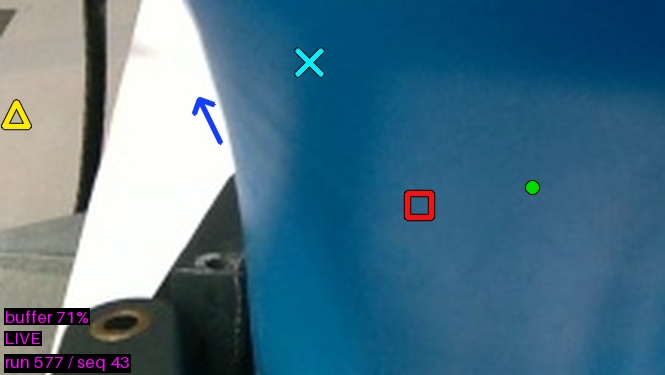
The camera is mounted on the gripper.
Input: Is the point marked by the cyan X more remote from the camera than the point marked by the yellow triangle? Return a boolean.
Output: False
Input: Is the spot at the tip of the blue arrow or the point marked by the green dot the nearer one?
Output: The point marked by the green dot.
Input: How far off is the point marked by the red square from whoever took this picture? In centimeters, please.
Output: 5.4cm.
